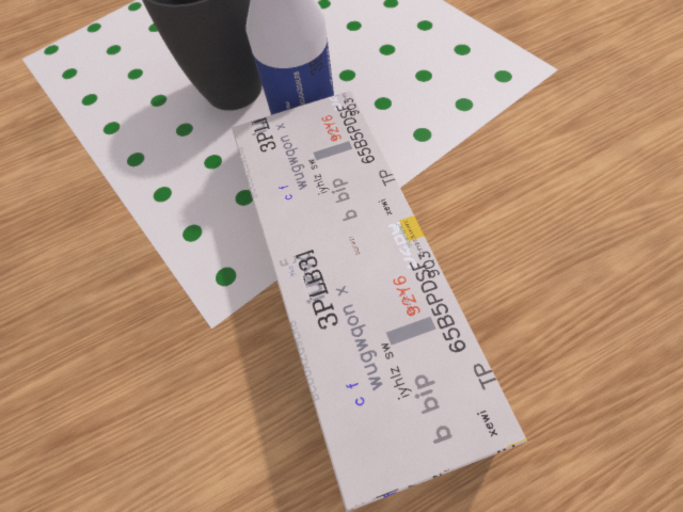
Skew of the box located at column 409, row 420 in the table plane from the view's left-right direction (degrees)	71°
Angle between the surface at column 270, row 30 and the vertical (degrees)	24°
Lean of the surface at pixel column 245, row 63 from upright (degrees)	8°
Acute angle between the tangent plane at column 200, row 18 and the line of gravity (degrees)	0°
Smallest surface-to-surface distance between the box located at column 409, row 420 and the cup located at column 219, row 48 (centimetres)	6.5 cm
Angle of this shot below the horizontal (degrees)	62°
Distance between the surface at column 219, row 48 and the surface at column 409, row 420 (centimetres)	27.2 cm
